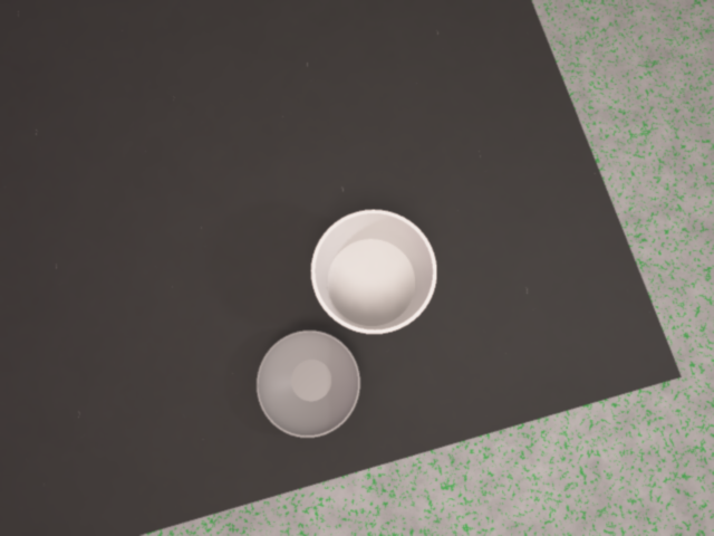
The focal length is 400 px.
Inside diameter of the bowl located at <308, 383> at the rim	113 millimetres
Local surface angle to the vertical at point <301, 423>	46 degrees
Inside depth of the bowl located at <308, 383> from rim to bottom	30 millimetres
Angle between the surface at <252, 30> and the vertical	90 degrees
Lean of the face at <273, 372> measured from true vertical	50 degrees
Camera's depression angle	80 degrees
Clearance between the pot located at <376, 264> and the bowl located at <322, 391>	21 millimetres
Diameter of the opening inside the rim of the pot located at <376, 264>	122 millimetres
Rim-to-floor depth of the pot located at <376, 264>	89 millimetres
